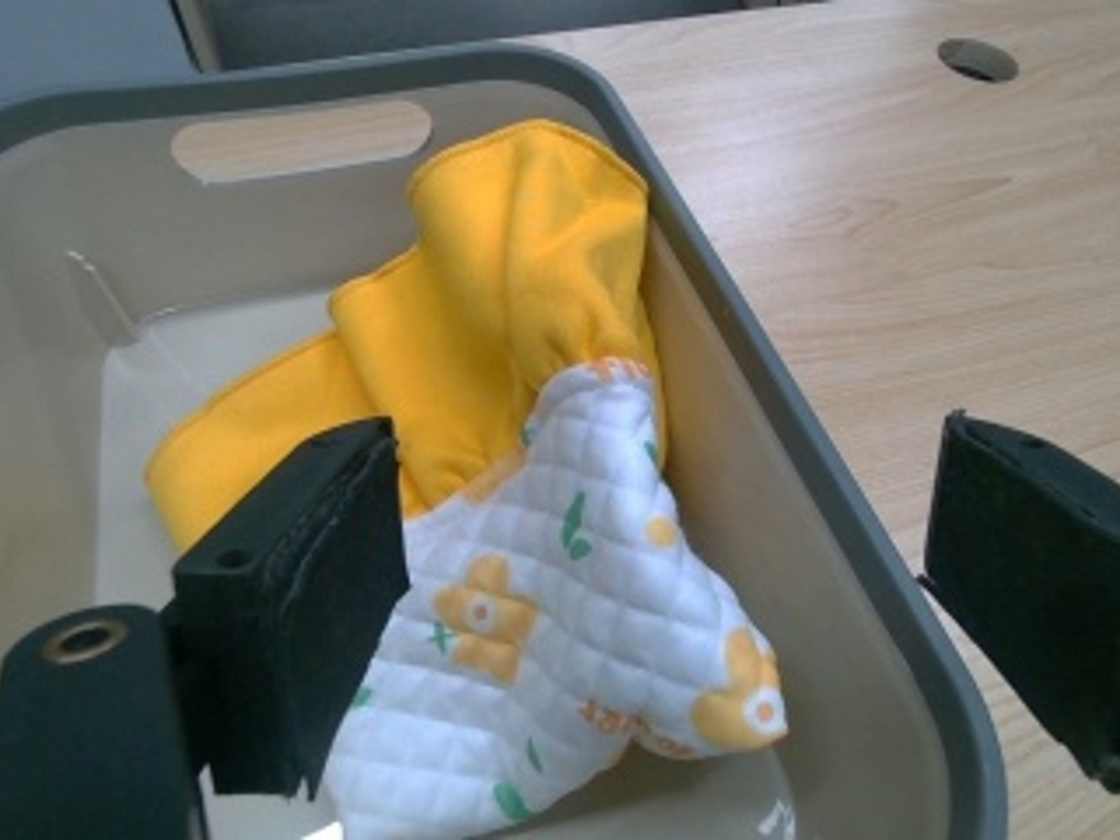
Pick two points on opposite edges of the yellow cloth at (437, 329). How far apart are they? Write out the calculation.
Real span: about 16.4 cm
Edges: (151, 493), (647, 210)
Apparent span = sqrt((647 - 151)^2 + (493 - 210)^2) = 571 px
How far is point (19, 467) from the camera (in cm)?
20.1
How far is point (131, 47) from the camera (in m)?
1.193
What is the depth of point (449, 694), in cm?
18.8
